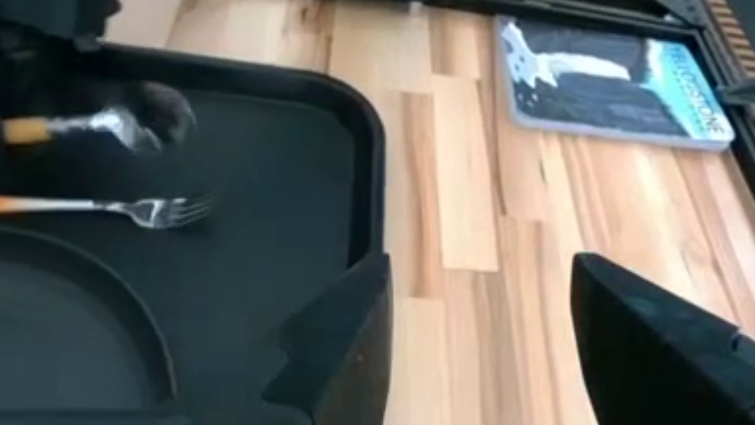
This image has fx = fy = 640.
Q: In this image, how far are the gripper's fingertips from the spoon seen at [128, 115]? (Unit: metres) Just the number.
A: 0.415
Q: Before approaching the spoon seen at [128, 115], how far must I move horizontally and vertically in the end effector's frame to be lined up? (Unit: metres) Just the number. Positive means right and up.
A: (-0.227, -0.069)
